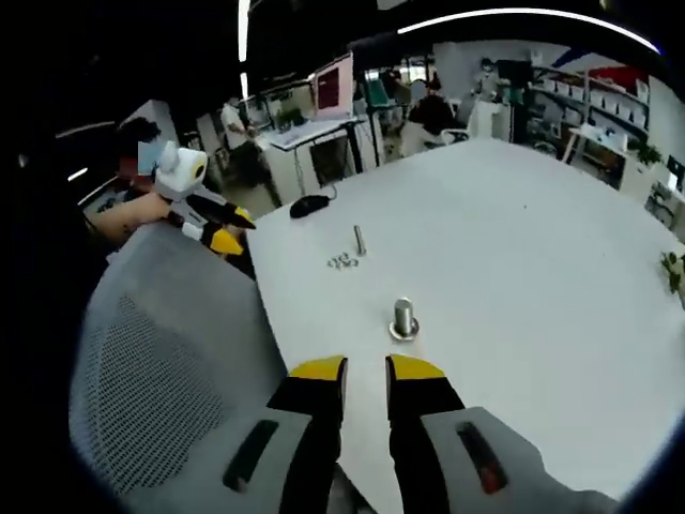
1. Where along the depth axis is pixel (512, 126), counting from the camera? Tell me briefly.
I'd say 2.77m.
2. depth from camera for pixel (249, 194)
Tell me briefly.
Around 2.98m.
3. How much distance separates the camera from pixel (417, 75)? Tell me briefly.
I'd say 3.48m.
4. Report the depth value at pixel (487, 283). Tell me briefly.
Its depth is about 0.31m.
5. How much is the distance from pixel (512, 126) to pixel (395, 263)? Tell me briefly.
About 4.21m, straight-line.
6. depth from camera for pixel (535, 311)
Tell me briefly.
That's 0.25m.
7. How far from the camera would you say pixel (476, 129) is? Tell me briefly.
Its depth is about 2.65m.
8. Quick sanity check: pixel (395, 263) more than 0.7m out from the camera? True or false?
False
